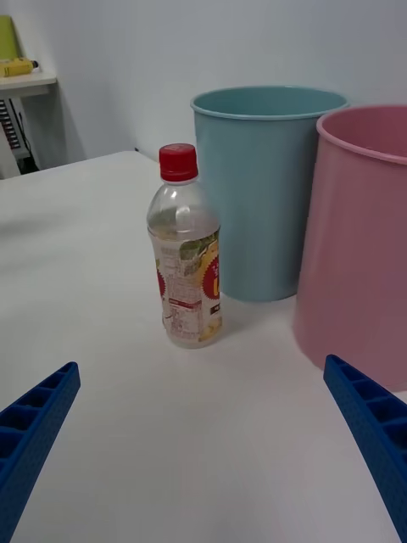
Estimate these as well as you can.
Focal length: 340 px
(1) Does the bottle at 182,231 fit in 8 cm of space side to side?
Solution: yes
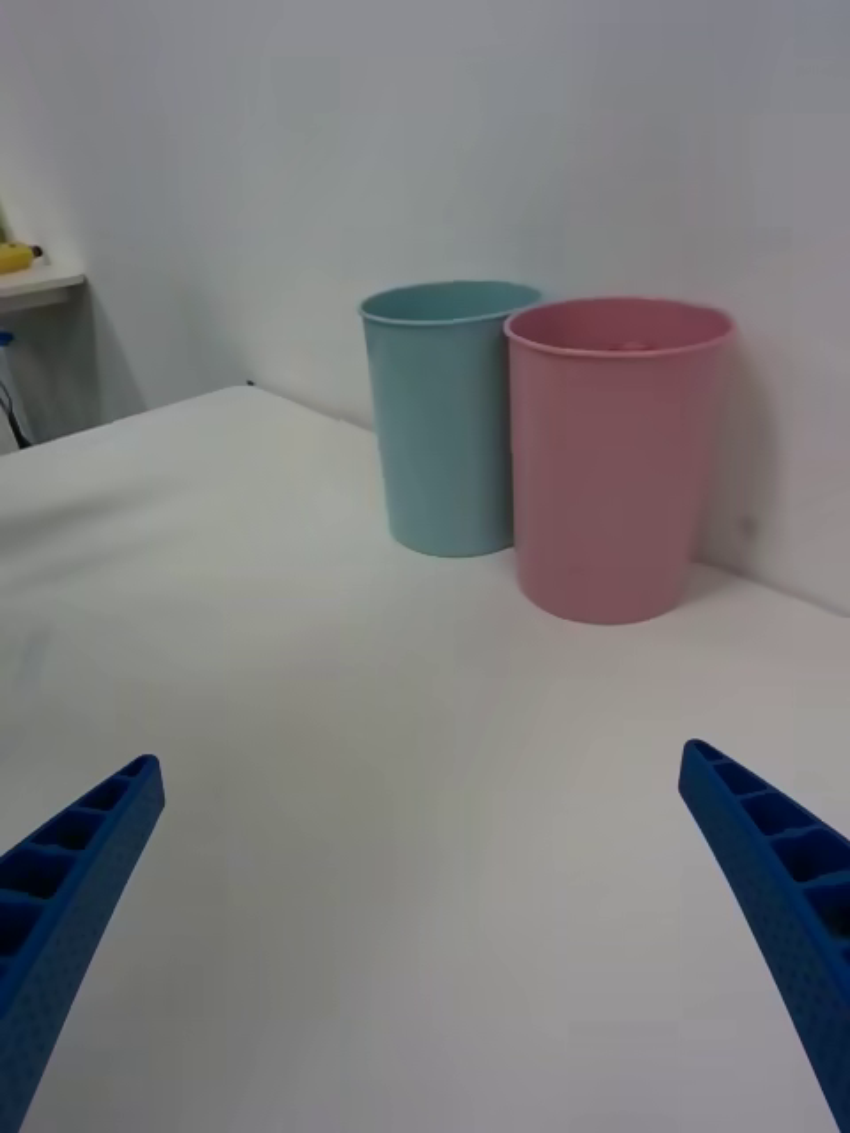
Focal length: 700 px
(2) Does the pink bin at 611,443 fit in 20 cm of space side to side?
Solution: yes
